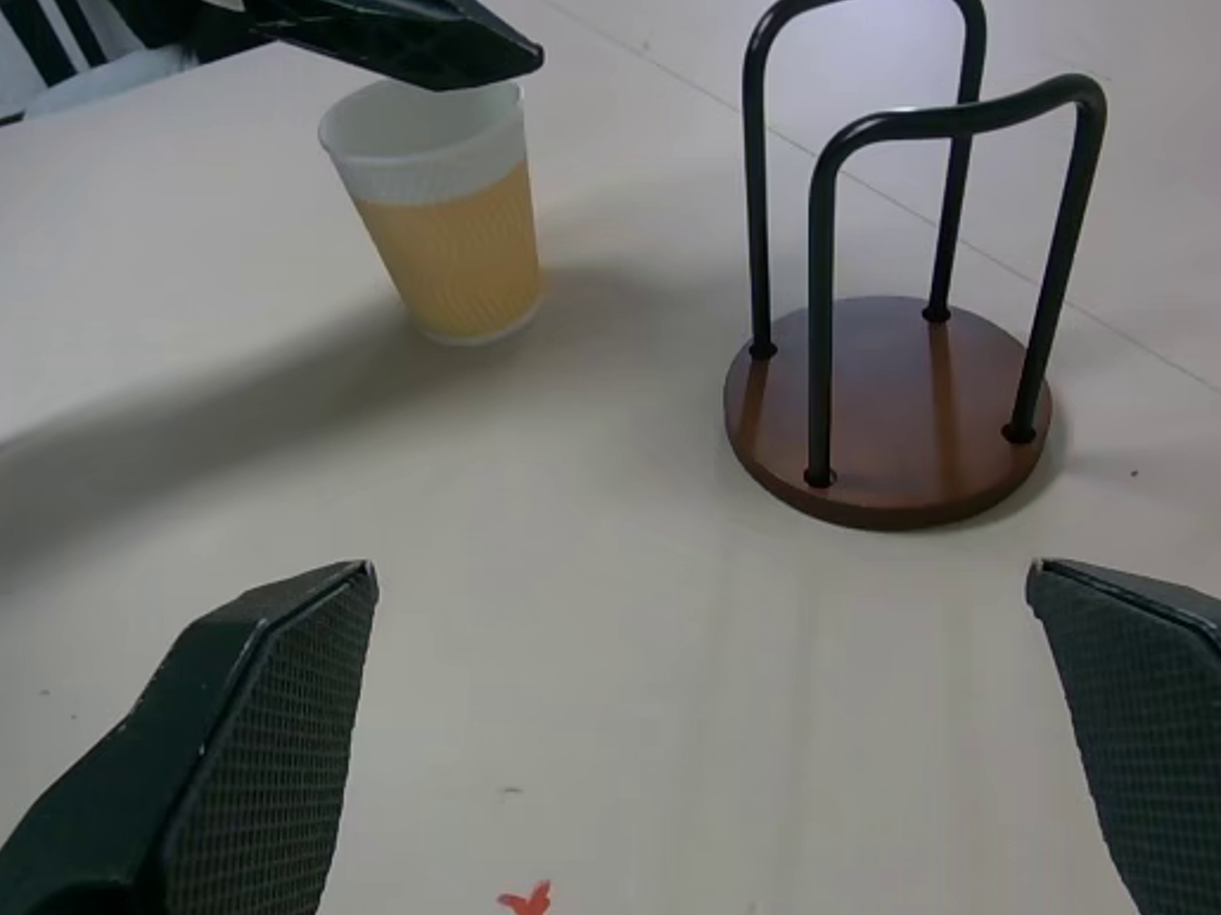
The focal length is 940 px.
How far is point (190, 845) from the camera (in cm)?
6.1
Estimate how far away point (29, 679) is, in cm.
29.0
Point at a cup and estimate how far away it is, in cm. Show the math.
Pixel: (432, 167)
Edge pixels: (363, 220), (530, 202)
Size in pixels = sqrt((530 - 363)^2 + (220 - 202)^2) = 168 px
True size ≈ 6.1 cm
Distance = focal length * true size / size in pixels = 940 * 6.1 / 168 = 34.1 cm
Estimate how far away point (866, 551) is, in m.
0.27
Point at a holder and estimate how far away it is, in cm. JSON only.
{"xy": [916, 375], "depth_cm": 30.7}
